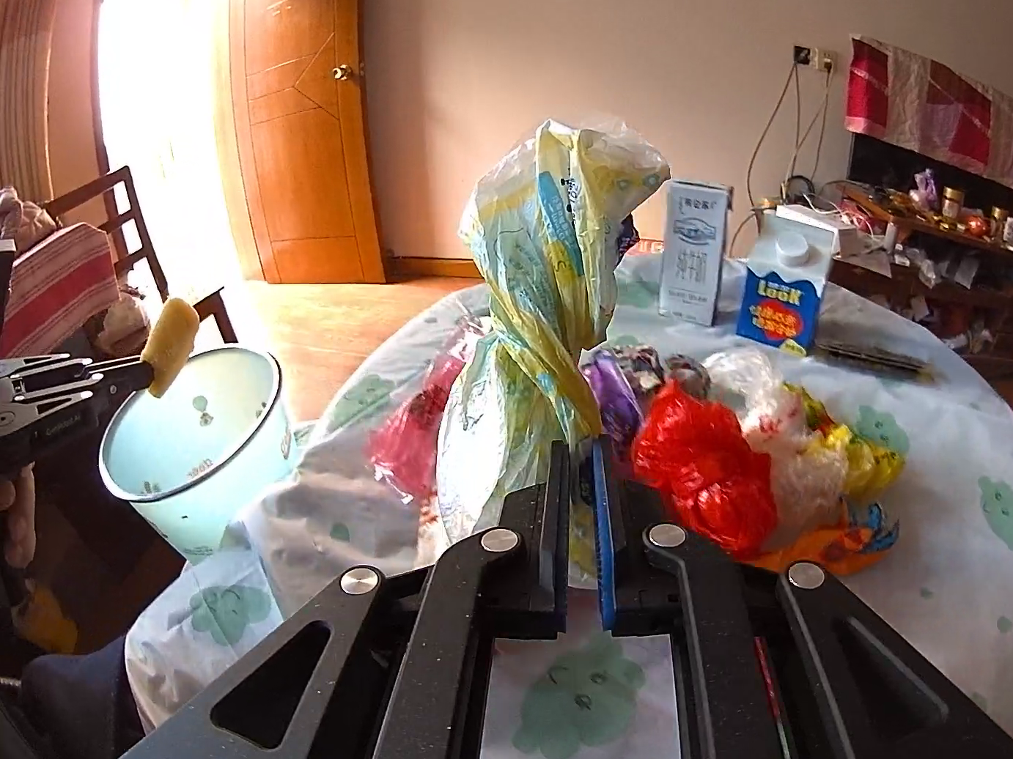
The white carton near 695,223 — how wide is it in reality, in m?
~0.055 m
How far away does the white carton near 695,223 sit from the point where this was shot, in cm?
~37.8 cm
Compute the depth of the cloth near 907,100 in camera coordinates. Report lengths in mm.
~1101 mm
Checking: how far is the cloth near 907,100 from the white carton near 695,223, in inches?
~58.6 in
